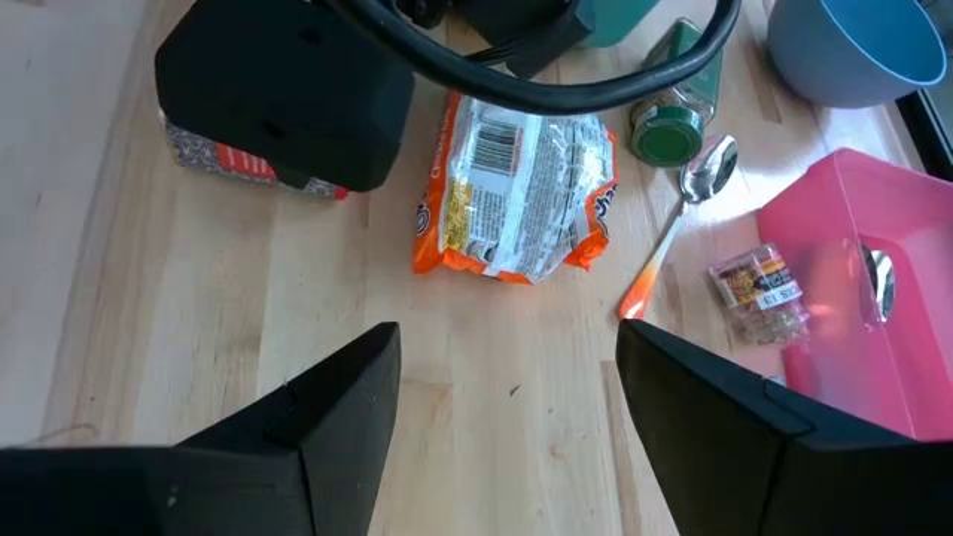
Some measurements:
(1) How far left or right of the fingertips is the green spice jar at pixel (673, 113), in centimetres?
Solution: right by 11.7 cm
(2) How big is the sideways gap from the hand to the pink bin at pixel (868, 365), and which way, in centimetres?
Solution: right by 21.1 cm
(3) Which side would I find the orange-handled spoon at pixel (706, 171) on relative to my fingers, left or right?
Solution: right
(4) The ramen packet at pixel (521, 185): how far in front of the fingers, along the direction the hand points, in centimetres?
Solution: around 15.8 cm
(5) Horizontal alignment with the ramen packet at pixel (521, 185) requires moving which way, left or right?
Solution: right
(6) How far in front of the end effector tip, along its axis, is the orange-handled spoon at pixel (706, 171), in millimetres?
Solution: around 237 mm
